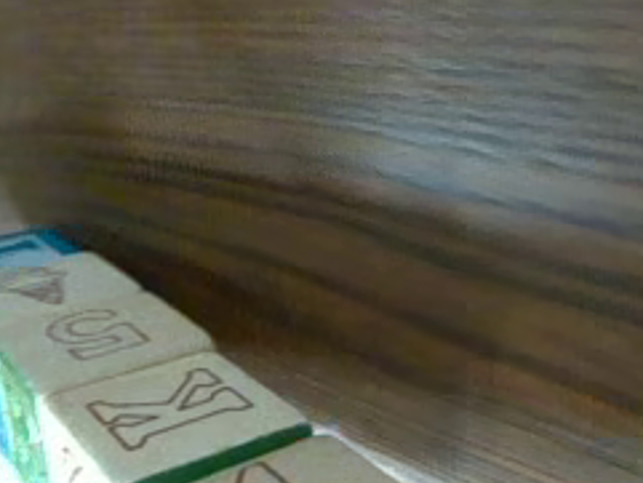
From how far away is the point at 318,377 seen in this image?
0.498ft

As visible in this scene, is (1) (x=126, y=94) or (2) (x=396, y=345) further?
(1) (x=126, y=94)

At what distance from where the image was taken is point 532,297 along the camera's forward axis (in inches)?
4.47

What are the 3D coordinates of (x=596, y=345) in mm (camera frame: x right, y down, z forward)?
(35, 13, 108)

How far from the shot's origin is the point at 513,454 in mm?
122

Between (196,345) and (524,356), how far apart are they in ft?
0.19

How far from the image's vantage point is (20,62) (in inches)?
8.07

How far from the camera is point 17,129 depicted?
21.5 centimetres

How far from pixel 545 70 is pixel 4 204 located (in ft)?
0.55

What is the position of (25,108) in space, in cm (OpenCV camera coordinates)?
(-6.8, -3.0, 20.9)

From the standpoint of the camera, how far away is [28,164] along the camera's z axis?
215 millimetres

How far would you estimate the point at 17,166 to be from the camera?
22.1 cm

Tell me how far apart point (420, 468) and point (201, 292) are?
59 millimetres

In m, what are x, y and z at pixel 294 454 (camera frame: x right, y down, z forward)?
(-0.003, 0.029, 0.115)

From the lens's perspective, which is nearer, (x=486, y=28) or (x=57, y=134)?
(x=486, y=28)

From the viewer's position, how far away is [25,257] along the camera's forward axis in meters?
0.19

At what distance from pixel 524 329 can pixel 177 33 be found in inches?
3.26

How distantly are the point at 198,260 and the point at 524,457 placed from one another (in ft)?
0.25

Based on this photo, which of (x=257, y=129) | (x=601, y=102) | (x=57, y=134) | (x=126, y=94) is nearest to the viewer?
(x=601, y=102)

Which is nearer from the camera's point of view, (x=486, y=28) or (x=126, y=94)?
(x=486, y=28)

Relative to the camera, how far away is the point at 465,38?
112mm

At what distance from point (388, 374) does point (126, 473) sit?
46mm

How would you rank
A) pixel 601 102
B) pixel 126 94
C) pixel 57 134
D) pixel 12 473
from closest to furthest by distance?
pixel 601 102 → pixel 126 94 → pixel 57 134 → pixel 12 473
